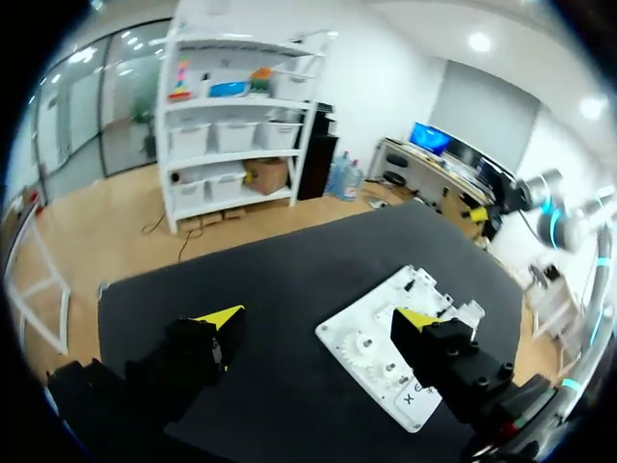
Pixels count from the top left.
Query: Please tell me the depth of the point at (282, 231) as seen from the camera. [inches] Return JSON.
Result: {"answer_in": 61.5}
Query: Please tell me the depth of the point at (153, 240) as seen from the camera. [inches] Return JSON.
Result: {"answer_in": 44.4}
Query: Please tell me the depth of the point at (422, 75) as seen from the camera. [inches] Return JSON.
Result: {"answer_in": 79.8}
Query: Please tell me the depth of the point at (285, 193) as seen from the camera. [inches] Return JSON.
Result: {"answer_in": 69.3}
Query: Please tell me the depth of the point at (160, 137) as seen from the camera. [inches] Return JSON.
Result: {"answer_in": 33.1}
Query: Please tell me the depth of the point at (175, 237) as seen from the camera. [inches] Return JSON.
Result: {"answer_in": 48.1}
